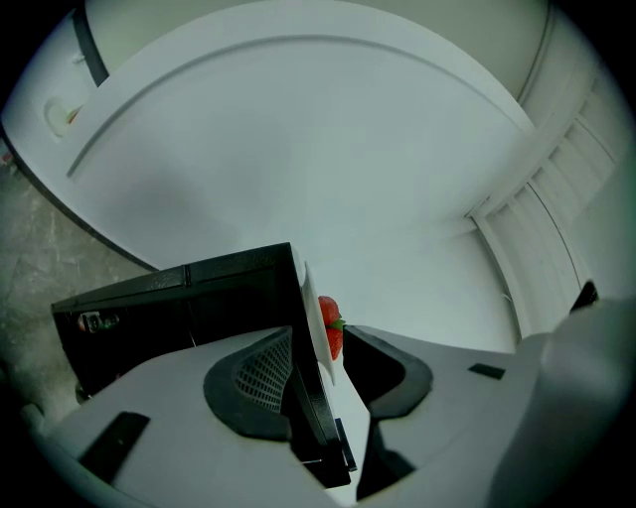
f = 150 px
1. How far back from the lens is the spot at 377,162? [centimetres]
~49.5 centimetres
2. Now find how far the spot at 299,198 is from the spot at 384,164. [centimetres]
~36.2 centimetres
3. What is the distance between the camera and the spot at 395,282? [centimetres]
~89.1 centimetres
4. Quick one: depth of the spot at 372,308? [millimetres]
~828 millimetres
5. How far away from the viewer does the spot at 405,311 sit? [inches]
~32.3 inches
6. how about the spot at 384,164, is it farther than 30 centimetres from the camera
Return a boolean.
true
